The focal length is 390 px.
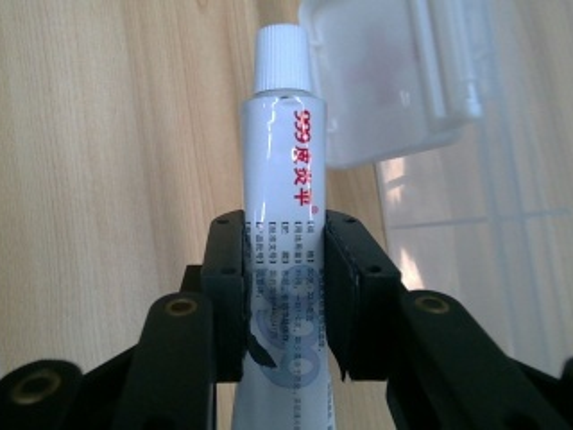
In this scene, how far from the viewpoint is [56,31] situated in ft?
0.62

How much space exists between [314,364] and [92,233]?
142mm

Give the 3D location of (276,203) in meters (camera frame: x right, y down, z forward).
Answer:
(-0.003, -0.003, 0.095)

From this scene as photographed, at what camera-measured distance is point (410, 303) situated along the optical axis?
7.4 cm

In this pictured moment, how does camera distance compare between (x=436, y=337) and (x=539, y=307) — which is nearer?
(x=436, y=337)

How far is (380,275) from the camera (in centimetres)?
7.7

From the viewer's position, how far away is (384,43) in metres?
0.14

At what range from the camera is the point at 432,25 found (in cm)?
12.4

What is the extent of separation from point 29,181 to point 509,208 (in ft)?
0.82

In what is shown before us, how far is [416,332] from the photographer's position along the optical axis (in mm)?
66

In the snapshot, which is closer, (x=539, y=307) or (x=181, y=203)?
(x=181, y=203)

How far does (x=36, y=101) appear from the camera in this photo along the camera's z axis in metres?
0.18

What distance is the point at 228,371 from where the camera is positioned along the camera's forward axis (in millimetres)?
79

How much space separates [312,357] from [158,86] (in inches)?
6.33

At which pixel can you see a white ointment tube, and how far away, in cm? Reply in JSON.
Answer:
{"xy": [283, 171], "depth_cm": 9.6}

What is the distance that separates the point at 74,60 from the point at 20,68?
0.03 metres

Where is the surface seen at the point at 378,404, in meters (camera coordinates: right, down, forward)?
(0.047, 0.097, 0.203)
